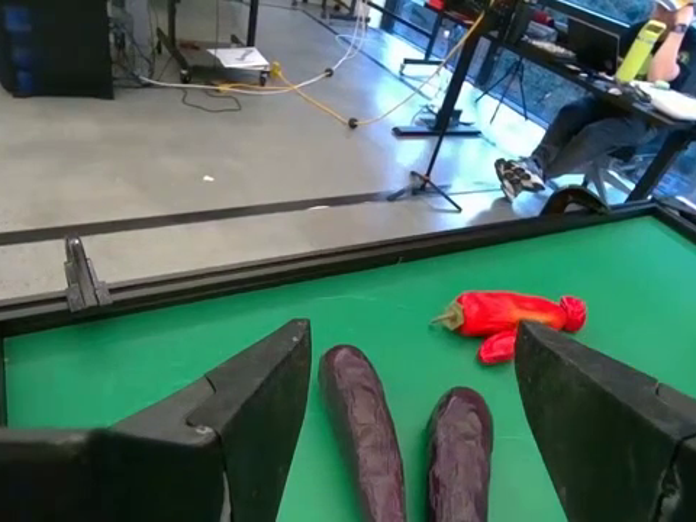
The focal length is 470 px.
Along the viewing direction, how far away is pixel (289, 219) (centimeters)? 183.1 centimeters
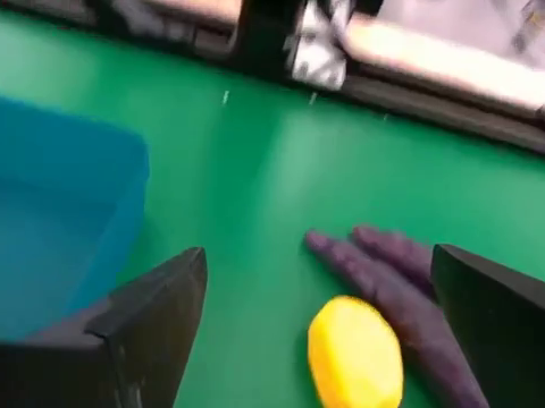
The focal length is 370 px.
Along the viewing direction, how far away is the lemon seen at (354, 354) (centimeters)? 20.1 centimeters
